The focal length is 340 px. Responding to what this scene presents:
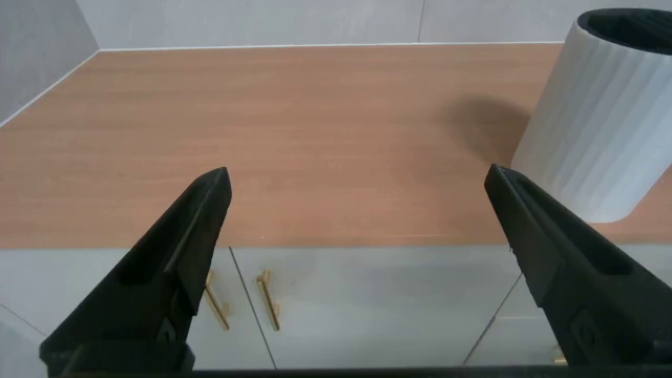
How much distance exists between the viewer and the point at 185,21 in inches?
32.12

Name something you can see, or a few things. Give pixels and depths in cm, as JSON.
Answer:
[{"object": "holder", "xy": [599, 116], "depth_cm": 34.4}, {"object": "counter", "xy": [314, 137], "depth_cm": 56.3}]

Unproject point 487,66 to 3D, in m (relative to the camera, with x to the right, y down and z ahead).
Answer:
(0.340, -0.281, 0.766)

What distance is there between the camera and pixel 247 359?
0.739 meters

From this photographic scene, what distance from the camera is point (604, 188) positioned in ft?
1.246

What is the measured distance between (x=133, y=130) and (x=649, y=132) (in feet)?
2.315

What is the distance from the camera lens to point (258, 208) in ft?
1.456

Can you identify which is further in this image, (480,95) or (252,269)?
(480,95)

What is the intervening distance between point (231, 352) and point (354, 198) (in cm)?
47.6

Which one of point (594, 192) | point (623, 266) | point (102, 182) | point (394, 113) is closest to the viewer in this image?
point (623, 266)

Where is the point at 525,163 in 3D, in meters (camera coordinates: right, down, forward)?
(0.248, -0.037, 0.447)

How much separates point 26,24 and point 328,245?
767 millimetres

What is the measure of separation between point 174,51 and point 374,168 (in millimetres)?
657

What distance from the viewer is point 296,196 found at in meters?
0.460

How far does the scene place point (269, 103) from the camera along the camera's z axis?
64.7 centimetres

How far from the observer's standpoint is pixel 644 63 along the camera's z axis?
0.984 ft

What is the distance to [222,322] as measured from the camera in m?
0.571
